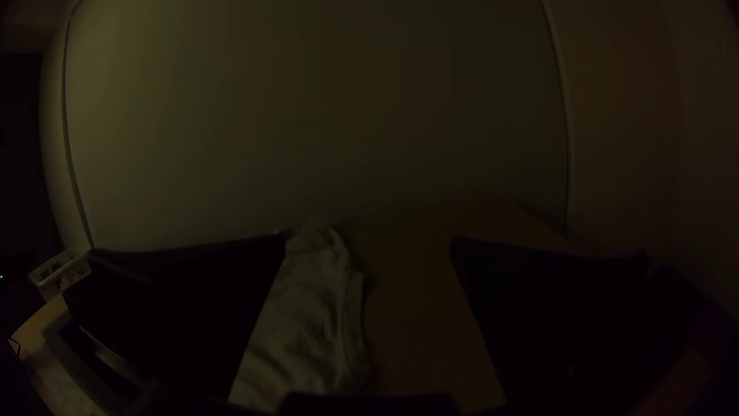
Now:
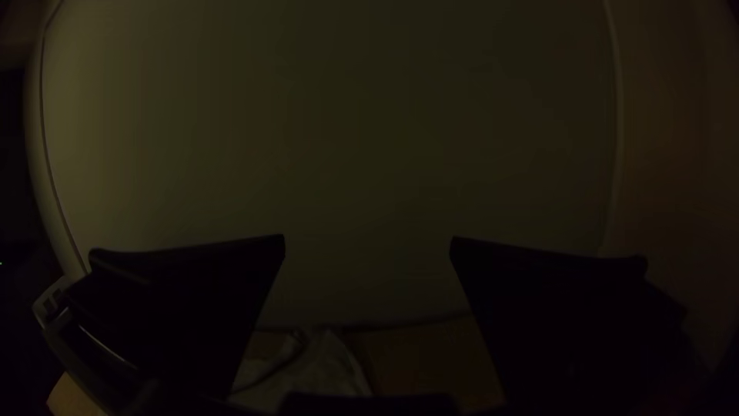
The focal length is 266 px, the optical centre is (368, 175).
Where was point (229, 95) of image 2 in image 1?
[248, 28]
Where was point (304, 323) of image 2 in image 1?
[292, 226]
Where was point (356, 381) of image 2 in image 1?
[335, 249]
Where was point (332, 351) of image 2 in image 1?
[315, 236]
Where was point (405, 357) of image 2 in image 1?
[383, 231]
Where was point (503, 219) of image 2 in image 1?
[458, 108]
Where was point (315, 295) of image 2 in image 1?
[303, 188]
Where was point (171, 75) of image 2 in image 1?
[204, 21]
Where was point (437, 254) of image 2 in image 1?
[405, 139]
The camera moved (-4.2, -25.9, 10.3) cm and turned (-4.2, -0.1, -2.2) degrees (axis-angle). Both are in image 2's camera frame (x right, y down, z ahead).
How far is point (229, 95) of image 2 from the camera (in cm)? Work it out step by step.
Match in image 1: (248, 28)
Lens distortion: too large to triangulate
Depth ≈ 37.2 cm
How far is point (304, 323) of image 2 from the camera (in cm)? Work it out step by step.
Match in image 1: (292, 226)
Lens distortion: too large to triangulate
Depth ≈ 51.2 cm
